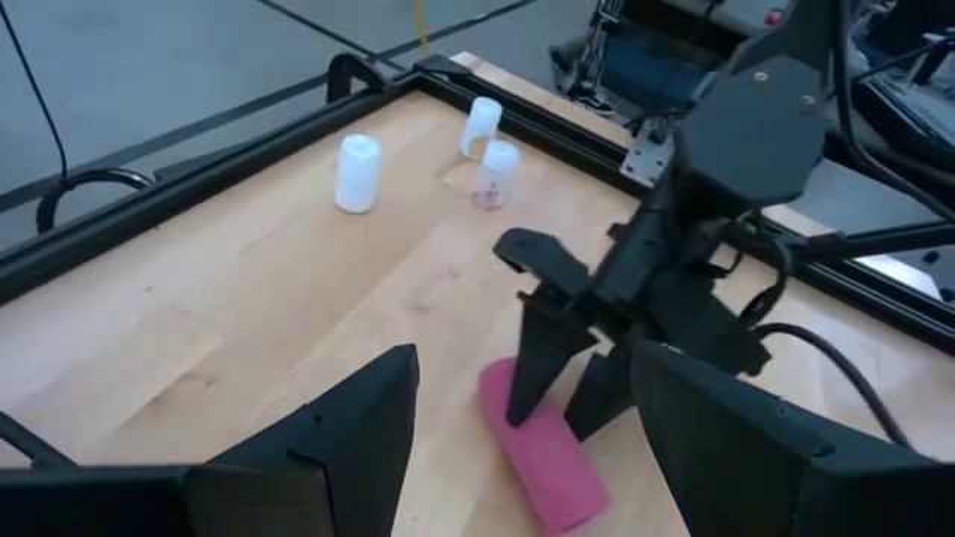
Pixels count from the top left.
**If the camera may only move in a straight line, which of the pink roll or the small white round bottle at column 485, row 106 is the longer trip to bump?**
The small white round bottle.

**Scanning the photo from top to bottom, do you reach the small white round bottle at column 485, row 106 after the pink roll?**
No.

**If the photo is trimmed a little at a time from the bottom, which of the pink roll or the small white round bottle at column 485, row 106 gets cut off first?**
The pink roll.

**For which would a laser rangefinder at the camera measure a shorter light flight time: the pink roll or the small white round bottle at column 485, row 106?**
The pink roll.

